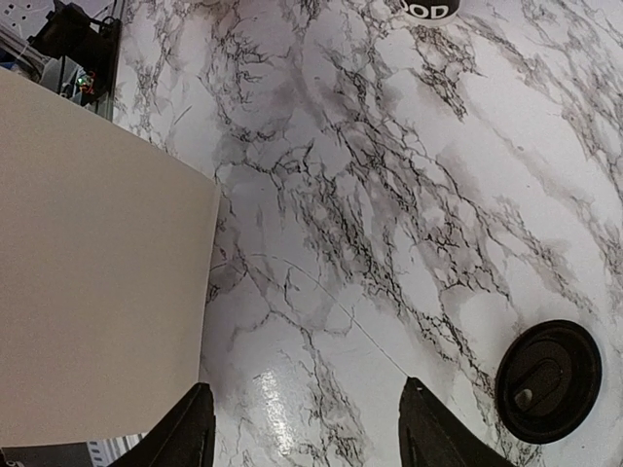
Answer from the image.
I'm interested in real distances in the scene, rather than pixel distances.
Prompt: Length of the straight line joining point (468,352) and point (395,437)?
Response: 8.5 cm

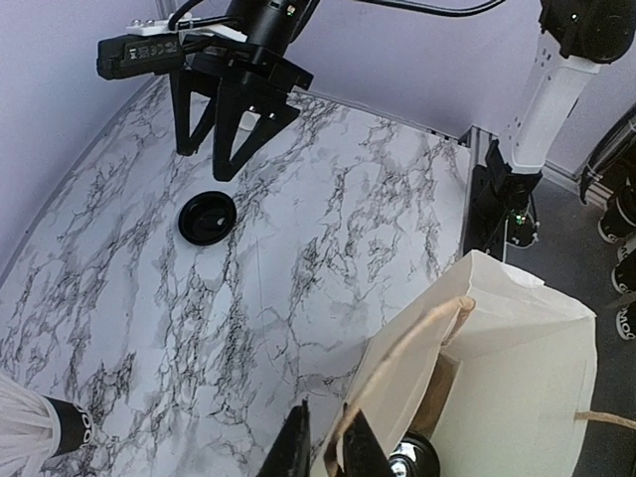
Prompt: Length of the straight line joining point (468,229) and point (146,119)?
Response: 64.1 cm

